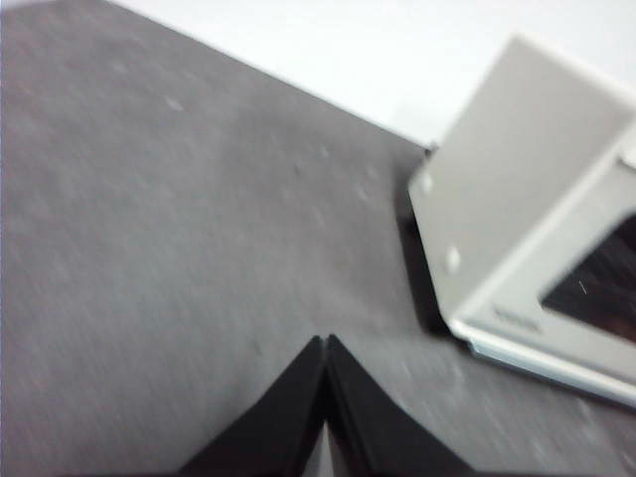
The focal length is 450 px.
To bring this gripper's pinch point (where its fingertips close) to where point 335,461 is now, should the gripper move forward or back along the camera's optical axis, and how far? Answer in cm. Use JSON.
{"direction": "back", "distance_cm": 2.3}

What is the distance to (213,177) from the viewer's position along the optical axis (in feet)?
1.26

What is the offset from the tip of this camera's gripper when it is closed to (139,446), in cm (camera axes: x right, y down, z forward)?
(-8.1, 6.0, 7.3)

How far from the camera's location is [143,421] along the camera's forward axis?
0.20 meters

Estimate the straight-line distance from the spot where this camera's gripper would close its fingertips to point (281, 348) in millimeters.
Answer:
156

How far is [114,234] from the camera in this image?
0.28 metres

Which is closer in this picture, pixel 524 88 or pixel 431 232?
pixel 524 88

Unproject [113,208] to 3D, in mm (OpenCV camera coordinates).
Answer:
(-141, -21, 301)

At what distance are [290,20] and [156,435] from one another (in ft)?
1.94

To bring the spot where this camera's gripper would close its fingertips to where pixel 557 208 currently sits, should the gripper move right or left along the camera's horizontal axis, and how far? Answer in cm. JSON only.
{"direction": "right", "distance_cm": 13.0}

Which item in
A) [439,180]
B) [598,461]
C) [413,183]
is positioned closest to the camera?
[598,461]

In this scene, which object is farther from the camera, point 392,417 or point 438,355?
point 438,355

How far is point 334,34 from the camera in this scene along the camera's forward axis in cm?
64.7

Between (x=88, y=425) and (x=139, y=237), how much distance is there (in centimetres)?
12.9

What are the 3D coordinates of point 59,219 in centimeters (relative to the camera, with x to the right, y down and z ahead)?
(-16.1, -1.2, 27.4)

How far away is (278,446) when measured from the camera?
7.1 centimetres

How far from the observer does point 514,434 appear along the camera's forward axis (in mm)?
303

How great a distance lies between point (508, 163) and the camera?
0.31m

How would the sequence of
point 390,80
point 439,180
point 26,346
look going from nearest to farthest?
point 26,346
point 439,180
point 390,80

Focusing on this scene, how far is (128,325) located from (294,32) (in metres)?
0.54

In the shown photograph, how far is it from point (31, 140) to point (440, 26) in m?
0.54

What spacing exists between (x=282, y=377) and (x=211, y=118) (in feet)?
1.36

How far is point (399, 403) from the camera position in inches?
11.02

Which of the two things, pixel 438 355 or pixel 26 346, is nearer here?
pixel 26 346

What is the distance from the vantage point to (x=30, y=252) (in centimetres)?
24.7

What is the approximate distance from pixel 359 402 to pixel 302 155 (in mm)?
430

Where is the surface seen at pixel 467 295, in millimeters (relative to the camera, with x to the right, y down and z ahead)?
(95, 38, 303)
